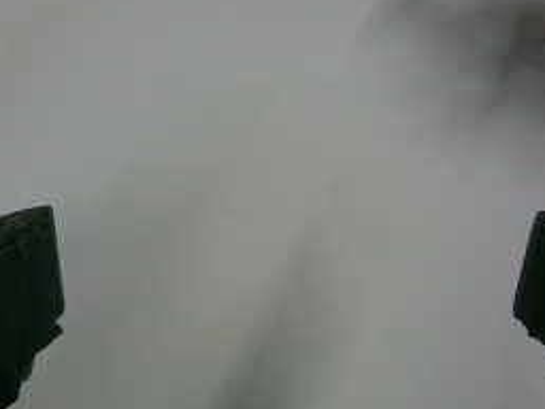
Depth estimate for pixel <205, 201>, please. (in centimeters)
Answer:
That's 22.1 cm.
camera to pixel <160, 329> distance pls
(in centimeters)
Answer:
I'd estimate 18.6 cm.
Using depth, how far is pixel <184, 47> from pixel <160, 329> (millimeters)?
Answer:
Close to 167 mm.
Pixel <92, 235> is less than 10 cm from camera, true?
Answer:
No
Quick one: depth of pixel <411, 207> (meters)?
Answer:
Estimated at 0.238 m.
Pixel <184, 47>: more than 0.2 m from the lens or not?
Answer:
Yes
